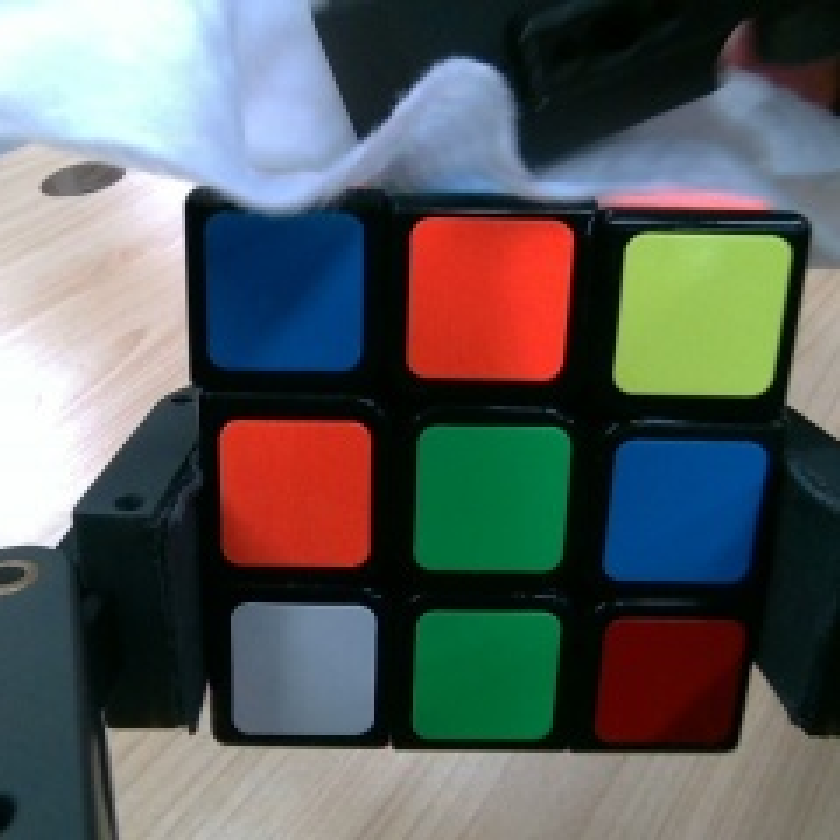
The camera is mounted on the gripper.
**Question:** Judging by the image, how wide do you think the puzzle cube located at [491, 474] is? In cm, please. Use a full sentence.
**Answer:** The width of the puzzle cube located at [491, 474] is 6.2 cm.

